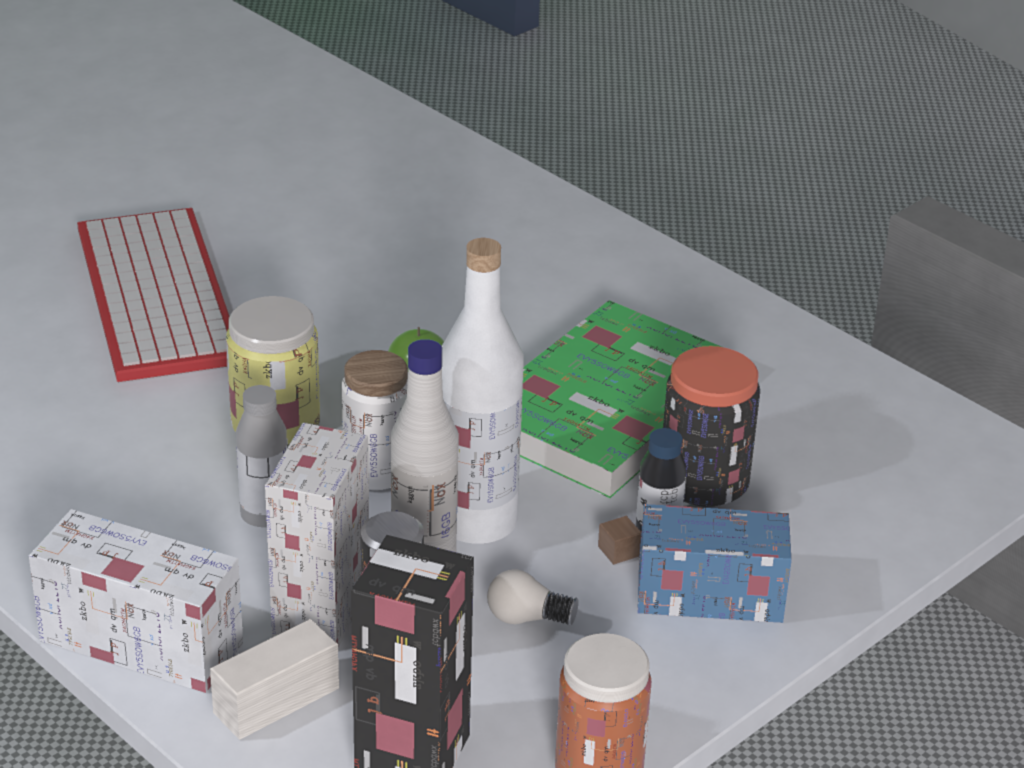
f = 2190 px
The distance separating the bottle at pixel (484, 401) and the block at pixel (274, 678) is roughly 0.3 m.
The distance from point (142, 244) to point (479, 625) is 0.7 m.
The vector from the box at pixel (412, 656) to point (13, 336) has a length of 0.8 m.
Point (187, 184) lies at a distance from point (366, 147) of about 0.2 m.
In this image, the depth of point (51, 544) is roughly 1.9 m.
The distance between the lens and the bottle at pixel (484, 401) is 1.9 m.
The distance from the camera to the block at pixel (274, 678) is 1.8 m.
